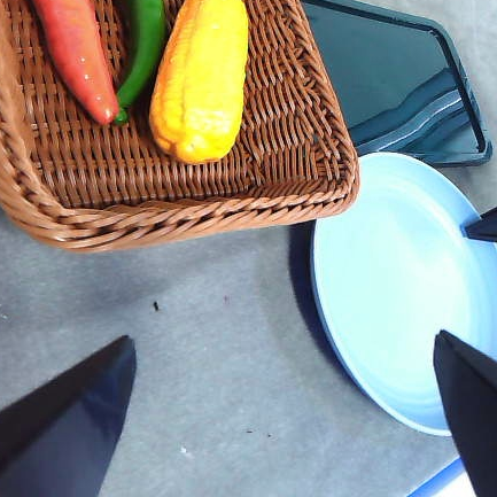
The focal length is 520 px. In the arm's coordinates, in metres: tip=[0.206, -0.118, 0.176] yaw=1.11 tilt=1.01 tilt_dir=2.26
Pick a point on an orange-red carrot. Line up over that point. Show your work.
Orange-red carrot: at (65, 26)
Spot straight below the gripper: (99, 437)
Offset right in the image ≈ -0.063 m
Offset up in the image ≈ 0.180 m
Image right, in the arm's axes = (cos(yaw), sin(yaw)) = (cos(1.11), sin(1.11)) = (0.445, 0.896)
Image up, in the arm's axes = (-sin(yaw), cos(yaw)) = (-0.896, 0.445)
Move = offset right · image right + offset up · image up = -0.063 · (0.445, 0.896) + 0.180 · (-0.896, 0.445) = (-0.189, 0.024) m
New position = tip + move = (0.206, -0.118) + (-0.189, 0.024) = (0.017, -0.094) m
Distance to move = √((-0.189)² + 0.024²) = 0.191 m
Lined up before moving (within 0.02 m)? 0.191 ≥ 0.02, so no
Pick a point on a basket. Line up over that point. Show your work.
Basket: at (164, 192)
Spot straight below the gripper: (99, 437)
Offset right in the image ≈ 0.009 m
Offset up in the image ≈ 0.126 m
Image right, in the arm's axes = (cos(yaw), sin(yaw)) = (cos(1.11), sin(1.11)) = (0.445, 0.896)
Image up, in the arm's axes = (-sin(yaw), cos(yaw)) = (-0.896, 0.445)
Move = offset right · image right + offset up · image up = 0.009 · (0.445, 0.896) + 0.126 · (-0.896, 0.445) = (-0.109, 0.064) m
New position = tip + move = (0.206, -0.118) + (-0.109, 0.064) = (0.097, -0.054) m
Distance to move = √((-0.109)² + 0.064²) = 0.126 m
Lined up before moving (within 0.02 m)? 0.126 ≥ 0.02, so no
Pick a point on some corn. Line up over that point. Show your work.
Corn: at (200, 67)
Spot straight below the gripper: (99, 437)
Offset right in the image ≈ 0.002 m
Offset up in the image ≈ 0.171 m
Image right, in the arm's axes = (cos(yaw), sin(yaw)) = (cos(1.11), sin(1.11)) = (0.445, 0.896)
Image up, in the arm's axes = (-sin(yaw), cos(yaw)) = (-0.896, 0.445)
Move = offset right · image right + offset up · image up = 0.002 · (0.445, 0.896) + 0.171 · (-0.896, 0.445) = (-0.152, 0.078) m
New position = tip + move = (0.206, -0.118) + (-0.152, 0.078) = (0.054, -0.040) m
Distance to move = √((-0.152)² + 0.078²) = 0.171 m
Lined up before moving (within 0.02 m)? 0.171 ≥ 0.02, so no
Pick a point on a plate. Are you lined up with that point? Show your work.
Plate: at (404, 279)
Spot straight below the gripper: (99, 437)
Offset right in the image ≈ 0.204 m
Offset up in the image ≈ 0.124 m
Image right, in the arm's axes = (cos(yaw), sin(yaw)) = (cos(1.11), sin(1.11)) = (0.445, 0.896)
Image up, in the arm's axes = (-sin(yaw), cos(yaw)) = (-0.896, 0.445)
Move = offset right · image right + offset up · image up = 0.204 · (0.445, 0.896) + 0.124 · (-0.896, 0.445) = (-0.020, 0.238) m
New position = tip + move = (0.206, -0.118) + (-0.020, 0.238) = (0.186, 0.120) m
Distance to move = √((-0.020)² + 0.238²) = 0.239 m
Lined up (within 0.02 m)? 0.239 ≥ 0.02, so no
